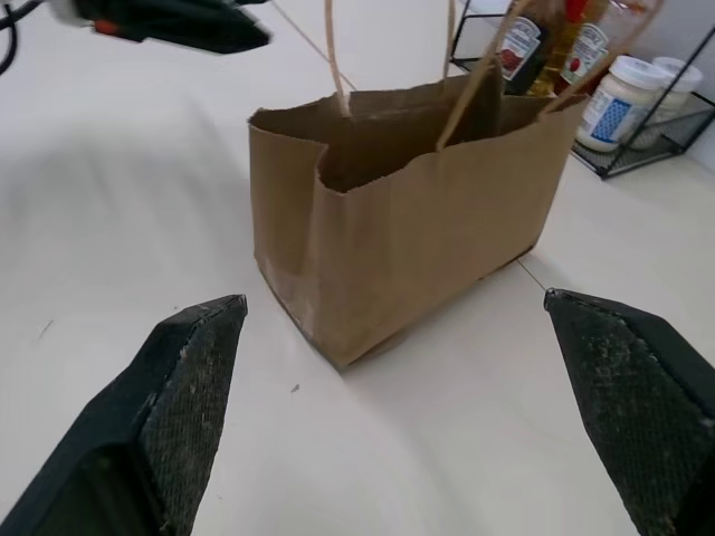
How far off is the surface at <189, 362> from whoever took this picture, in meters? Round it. 0.07 m
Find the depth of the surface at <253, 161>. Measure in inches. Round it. 10 in
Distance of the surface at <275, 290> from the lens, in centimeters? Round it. 31 cm
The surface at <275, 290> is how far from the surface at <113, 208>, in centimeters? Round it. 15 cm
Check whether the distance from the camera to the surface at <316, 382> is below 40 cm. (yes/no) Yes
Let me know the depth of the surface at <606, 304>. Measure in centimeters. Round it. 8 cm
